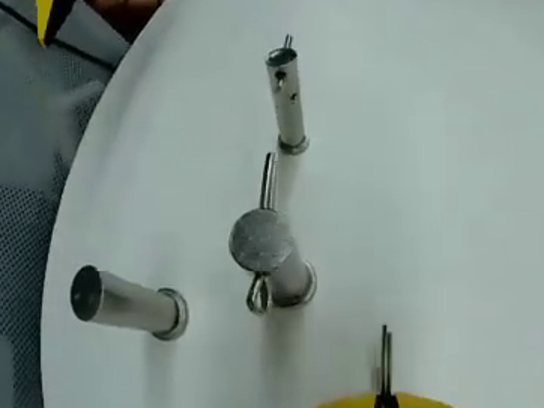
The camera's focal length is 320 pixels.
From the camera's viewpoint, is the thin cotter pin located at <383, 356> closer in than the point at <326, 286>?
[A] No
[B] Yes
B
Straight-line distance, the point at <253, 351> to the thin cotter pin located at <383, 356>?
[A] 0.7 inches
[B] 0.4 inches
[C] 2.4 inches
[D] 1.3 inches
C
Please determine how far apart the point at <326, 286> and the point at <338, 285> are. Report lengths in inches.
0.2 inches
